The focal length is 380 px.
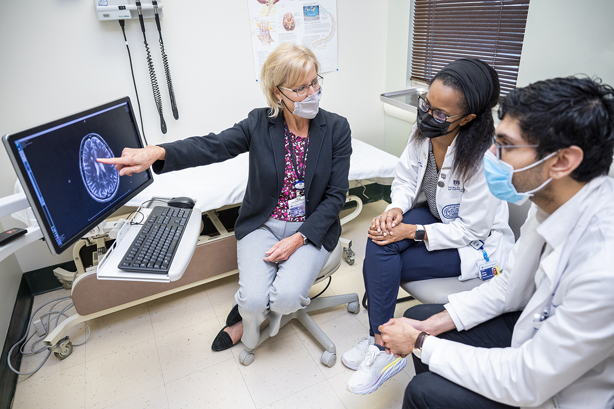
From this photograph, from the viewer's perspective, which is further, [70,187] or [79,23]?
[79,23]

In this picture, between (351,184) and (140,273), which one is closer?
(140,273)

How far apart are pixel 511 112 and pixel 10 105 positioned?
2.35 m

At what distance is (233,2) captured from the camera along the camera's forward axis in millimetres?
2311

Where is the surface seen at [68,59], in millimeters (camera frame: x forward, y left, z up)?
(2061, 1294, 785)

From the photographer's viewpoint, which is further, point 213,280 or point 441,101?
point 213,280

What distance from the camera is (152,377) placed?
1716 millimetres

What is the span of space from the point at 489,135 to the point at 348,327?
1125mm

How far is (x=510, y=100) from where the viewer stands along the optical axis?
3.15 ft

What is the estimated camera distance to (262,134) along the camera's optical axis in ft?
5.48

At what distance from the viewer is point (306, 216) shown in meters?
1.79

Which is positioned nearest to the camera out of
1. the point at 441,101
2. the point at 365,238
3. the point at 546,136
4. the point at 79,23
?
the point at 546,136

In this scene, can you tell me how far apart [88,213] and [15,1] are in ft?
4.74

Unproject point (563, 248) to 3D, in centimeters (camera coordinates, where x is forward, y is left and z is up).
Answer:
(91, -62, -10)

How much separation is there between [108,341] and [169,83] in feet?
4.82

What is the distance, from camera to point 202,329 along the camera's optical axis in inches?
77.7

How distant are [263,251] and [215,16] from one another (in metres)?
1.52

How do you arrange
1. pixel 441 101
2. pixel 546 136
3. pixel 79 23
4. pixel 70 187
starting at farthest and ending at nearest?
pixel 79 23
pixel 441 101
pixel 70 187
pixel 546 136

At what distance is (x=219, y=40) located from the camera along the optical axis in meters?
2.36

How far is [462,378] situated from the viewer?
1000 mm

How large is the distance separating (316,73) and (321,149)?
1.06 feet

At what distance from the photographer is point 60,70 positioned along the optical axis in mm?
2061

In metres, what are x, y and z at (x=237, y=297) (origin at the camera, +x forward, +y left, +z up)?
(1.61, 0.29, -0.39)
